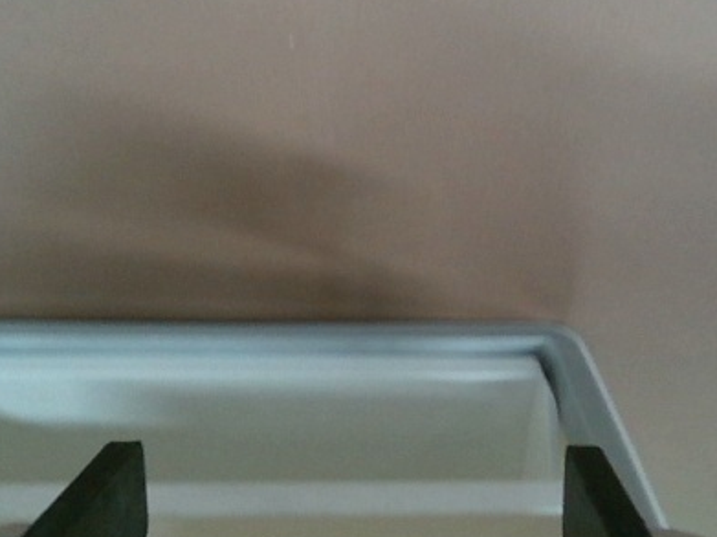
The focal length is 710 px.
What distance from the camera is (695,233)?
0.27 m

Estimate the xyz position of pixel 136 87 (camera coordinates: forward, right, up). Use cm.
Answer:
(24.6, -7.7, 6.3)

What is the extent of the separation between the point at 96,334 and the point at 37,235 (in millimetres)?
44

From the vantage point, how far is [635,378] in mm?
306

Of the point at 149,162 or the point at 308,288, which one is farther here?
the point at 308,288

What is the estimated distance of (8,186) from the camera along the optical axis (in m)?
0.27

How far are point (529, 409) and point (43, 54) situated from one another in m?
0.22

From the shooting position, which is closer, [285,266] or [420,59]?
[420,59]

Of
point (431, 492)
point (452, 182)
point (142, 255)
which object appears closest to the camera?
point (431, 492)

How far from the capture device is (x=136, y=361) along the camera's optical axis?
11.15 inches

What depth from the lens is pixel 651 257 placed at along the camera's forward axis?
0.27m

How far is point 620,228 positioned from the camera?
268 mm

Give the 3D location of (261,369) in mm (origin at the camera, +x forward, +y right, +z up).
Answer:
(281, -37, -39)

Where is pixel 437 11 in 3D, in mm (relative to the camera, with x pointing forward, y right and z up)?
(229, 26, 85)

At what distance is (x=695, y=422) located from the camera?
31.8 centimetres

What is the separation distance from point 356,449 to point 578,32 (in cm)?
18.5

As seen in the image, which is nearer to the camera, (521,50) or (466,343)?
(521,50)

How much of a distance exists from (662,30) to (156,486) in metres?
0.22

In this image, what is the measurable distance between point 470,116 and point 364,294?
8.5 centimetres

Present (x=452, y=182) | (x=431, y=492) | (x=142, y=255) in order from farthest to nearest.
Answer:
1. (x=142, y=255)
2. (x=452, y=182)
3. (x=431, y=492)

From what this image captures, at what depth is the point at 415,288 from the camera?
0.29 m

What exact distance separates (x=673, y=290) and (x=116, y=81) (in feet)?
0.74

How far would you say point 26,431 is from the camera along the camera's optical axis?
29.3 cm
